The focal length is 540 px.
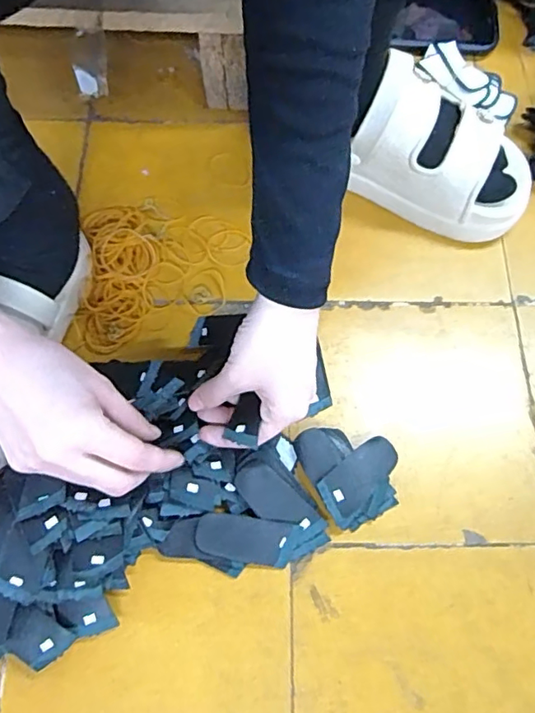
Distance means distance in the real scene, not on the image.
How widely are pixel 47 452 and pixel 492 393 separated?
1.123 ft

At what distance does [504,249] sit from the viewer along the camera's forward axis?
49.7 centimetres

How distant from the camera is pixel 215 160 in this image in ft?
1.78

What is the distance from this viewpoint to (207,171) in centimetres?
53.6

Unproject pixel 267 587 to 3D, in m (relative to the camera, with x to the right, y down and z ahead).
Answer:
(0.000, 0.167, 0.394)

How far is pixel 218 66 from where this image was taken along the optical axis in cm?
49.9

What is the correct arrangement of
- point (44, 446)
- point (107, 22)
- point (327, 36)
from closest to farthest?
1. point (327, 36)
2. point (44, 446)
3. point (107, 22)

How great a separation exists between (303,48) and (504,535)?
357 mm

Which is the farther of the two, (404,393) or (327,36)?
(404,393)

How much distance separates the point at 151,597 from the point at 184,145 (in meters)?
0.41

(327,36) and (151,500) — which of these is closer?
(327,36)

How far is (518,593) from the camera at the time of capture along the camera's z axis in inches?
15.48

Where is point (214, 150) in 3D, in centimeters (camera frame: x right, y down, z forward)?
(-5.3, -20.7, 54.7)

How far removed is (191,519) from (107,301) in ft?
0.65

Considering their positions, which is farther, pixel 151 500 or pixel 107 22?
pixel 107 22

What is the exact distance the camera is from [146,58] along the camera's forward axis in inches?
22.31

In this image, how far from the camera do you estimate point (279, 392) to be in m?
0.35

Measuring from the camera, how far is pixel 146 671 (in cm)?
38.1

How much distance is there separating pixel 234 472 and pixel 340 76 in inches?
10.76

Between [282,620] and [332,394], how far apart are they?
0.571 ft

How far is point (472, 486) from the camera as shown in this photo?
42.2cm

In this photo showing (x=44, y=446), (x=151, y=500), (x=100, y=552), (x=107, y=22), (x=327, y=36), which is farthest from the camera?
(x=107, y=22)

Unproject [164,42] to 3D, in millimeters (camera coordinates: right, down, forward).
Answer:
(-109, -330, 571)
